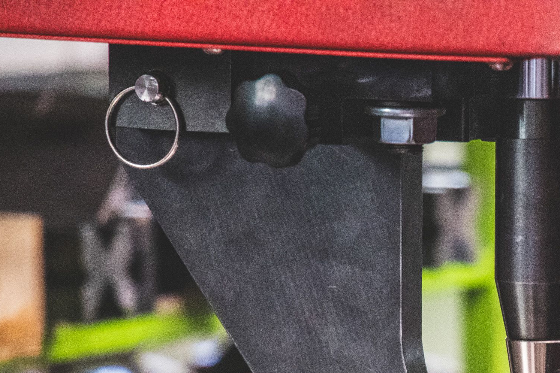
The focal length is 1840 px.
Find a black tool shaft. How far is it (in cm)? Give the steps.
Location: (540, 218)
Edges: (540, 339), (542, 99)
Size in the image = √((542 - 540)² + (339 - 99)²) = 240 px
Physical size ≈ 10.0 cm
Depth = focal length × physical size / size in the image = 1840 × 10.0 / 240 = 76.7 cm
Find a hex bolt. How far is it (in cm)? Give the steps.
Location: (406, 125)
Edges: (376, 125), (438, 125)
Size in the image = 438 - 376 = 62 px
Physical size ≈ 2.5 cm
Depth = focal length × physical size / size in the image = 1840 × 2.5 / 62 = 74.2 cm
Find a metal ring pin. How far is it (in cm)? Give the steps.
Location: (150, 99)
Edges: (141, 169), (147, 74)
Size in the image = √((147 - 141)² + (169 - 74)²) = 95 px
Physical size ≈ 3.9 cm
Depth = focal length × physical size / size in the image = 1840 × 3.9 / 95 = 75.5 cm
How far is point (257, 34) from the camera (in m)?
0.691
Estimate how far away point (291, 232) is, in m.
0.778
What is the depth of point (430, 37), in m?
0.680
